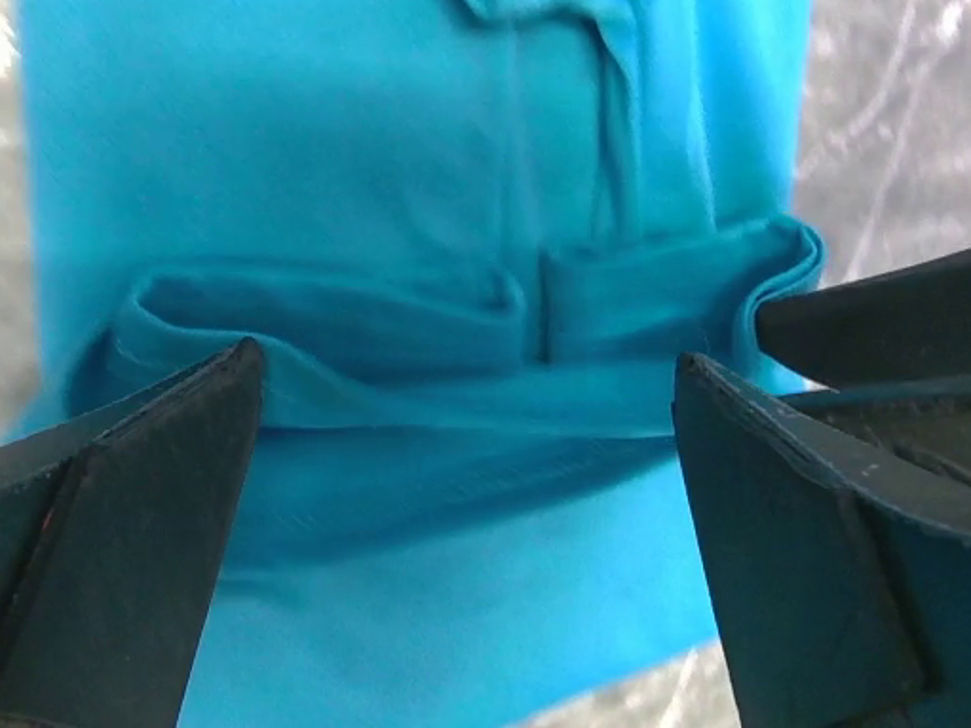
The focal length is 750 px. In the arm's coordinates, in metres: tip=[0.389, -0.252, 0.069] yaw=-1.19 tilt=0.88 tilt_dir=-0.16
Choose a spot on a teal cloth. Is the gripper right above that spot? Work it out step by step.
Teal cloth: pixel (415, 101)
Spot straight below the gripper: (391, 328)
Gap right in the image ≈ 0.008 m
Gap up in the image ≈ 0.054 m
Image right, in the arm's axes = (cos(yaw), sin(yaw)) = (cos(-1.19), sin(-1.19)) = (0.372, -0.928)
Image up, in the arm's axes = (-sin(yaw), cos(yaw)) = (0.928, 0.372)
Move = gap right × image right + gap up × image up = 0.008 × (0.372, -0.928) + 0.054 × (0.928, 0.372) = (0.053, 0.013) m
Target = tip + move = (0.389, -0.252) + (0.053, 0.013) = (0.442, -0.239) m
Distance to move = √(0.053² + 0.013²) = 0.055 m
Lined up (within 0.02 m)? 0.055 ≥ 0.02, so no
